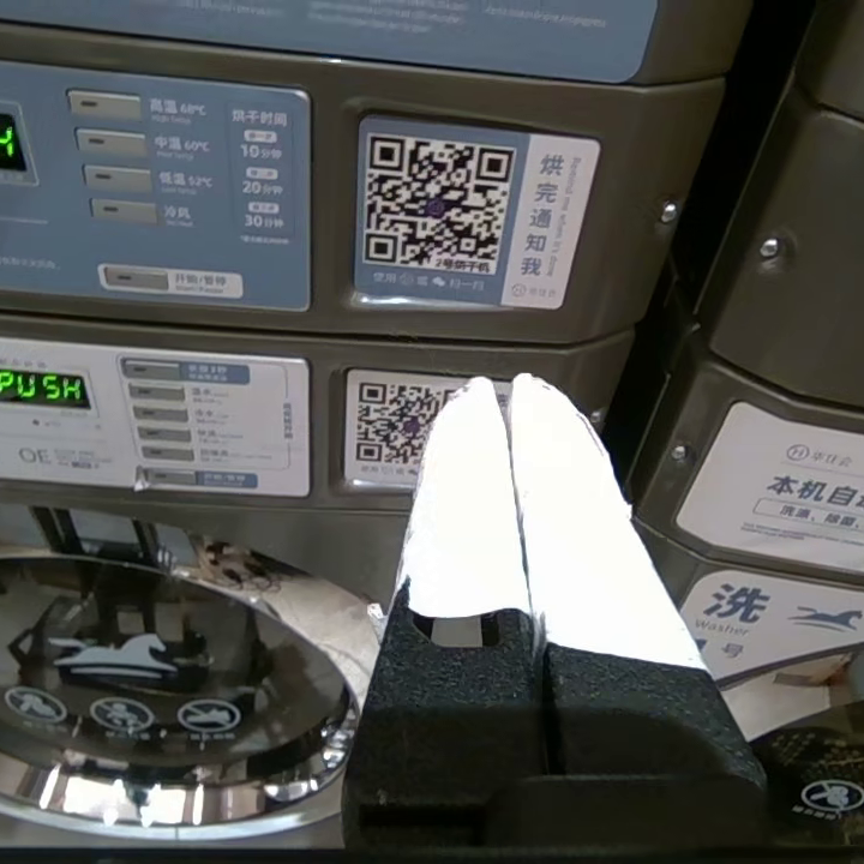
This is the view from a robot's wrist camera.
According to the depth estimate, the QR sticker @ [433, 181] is thirteen inches from the camera.
